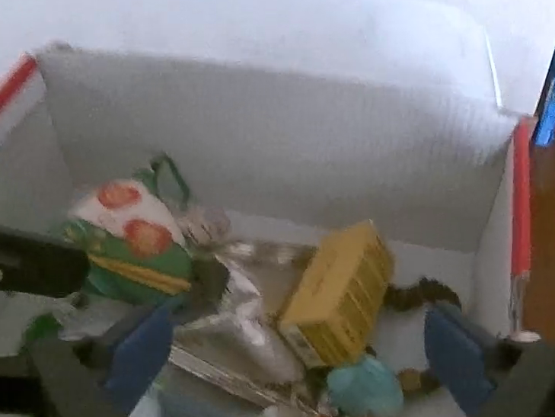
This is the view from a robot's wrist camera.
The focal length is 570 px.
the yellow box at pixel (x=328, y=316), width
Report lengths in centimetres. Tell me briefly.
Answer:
Side to side, the width of the yellow box at pixel (x=328, y=316) is about 4.2cm.
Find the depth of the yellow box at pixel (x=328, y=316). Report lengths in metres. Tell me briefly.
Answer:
The range from the camera to the yellow box at pixel (x=328, y=316) is 0.243m.
